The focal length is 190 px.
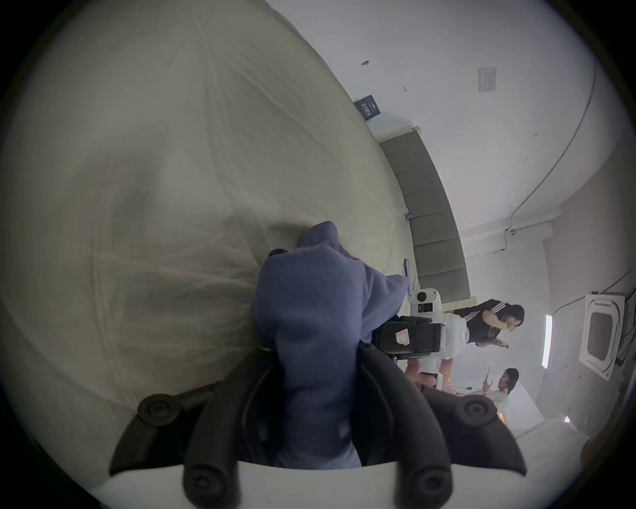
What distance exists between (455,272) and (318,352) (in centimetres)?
102.5

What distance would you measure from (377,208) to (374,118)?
3.342 feet

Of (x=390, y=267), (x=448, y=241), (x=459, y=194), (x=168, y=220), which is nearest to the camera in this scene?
(x=168, y=220)

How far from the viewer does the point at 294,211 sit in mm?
140

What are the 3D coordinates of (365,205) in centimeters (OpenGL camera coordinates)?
(8.8, 9.3, -33.7)

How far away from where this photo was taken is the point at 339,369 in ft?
0.243

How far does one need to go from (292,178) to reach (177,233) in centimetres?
10.5

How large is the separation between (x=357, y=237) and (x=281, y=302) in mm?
201

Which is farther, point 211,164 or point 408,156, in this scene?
point 408,156

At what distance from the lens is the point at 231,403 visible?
0.047 meters

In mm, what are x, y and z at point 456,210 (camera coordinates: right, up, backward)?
(1643, 526, -1807)

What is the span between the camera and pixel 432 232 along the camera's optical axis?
0.895m

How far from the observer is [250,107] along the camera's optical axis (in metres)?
0.111

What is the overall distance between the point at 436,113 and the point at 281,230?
59.79 inches

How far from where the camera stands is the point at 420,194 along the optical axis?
950 mm

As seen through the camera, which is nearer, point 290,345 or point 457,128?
point 290,345

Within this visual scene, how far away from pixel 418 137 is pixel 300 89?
1.186m

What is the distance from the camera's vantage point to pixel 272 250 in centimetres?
11.2

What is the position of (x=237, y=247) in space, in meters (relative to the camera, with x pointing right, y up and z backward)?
(-0.041, 0.004, -0.090)

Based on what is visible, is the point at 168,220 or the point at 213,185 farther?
the point at 213,185

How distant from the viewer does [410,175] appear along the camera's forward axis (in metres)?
0.993

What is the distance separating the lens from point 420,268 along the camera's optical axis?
35.88 inches

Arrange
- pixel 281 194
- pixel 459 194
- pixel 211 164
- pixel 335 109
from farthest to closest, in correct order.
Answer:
pixel 459 194
pixel 335 109
pixel 281 194
pixel 211 164
